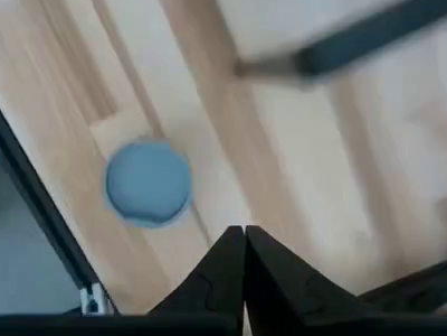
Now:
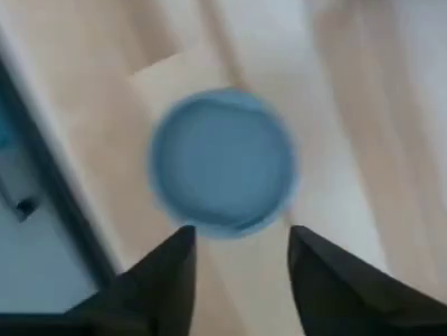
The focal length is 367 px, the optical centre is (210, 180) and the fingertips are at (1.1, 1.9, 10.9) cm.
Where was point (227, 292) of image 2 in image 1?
[159, 264]
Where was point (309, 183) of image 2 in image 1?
[204, 190]
